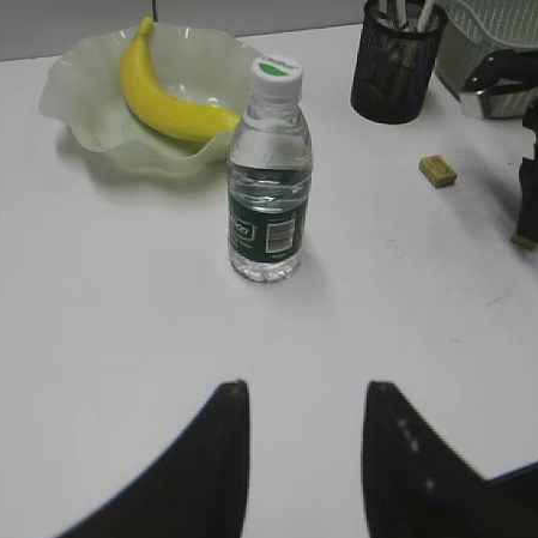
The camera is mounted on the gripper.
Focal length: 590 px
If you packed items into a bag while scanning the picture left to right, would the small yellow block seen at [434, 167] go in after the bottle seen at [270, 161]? yes
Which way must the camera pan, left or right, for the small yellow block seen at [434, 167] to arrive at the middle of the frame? right
